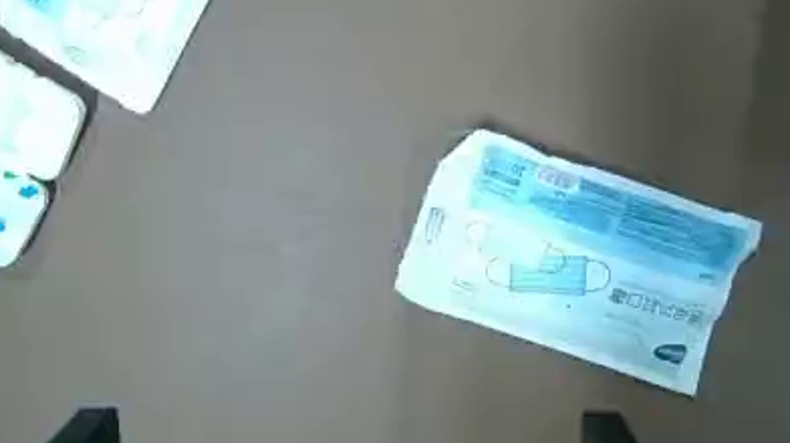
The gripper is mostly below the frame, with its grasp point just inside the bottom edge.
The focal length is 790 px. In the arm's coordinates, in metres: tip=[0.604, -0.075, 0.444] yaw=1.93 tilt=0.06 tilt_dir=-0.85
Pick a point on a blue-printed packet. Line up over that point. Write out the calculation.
Blue-printed packet: pixel (579, 260)
Where the gripper would land: (430, 150)
Gap right in the picture: about 0.111 m
Gap up in the picture: about -0.081 m
Picture right, in the arm's axes = (cos(yaw), sin(yaw)) = (cos(1.93), sin(1.93)) = (-0.352, 0.936)
Picture up, in the arm's axes = (-sin(yaw), cos(yaw)) = (-0.936, -0.352)
Move = gap right * picture right + gap up * picture up = 0.111 * (-0.352, 0.936) + (-0.081) * (-0.936, -0.352) = (0.037, 0.132) m
Goal = tip + move = (0.604, -0.075) + (0.037, 0.132) = (0.641, 0.057) m
Length of the move = sqrt(0.037^2 + 0.132^2) = 0.137 m
Lined up before the move (within 0.02 m)? 0.137 >= 0.02, so no
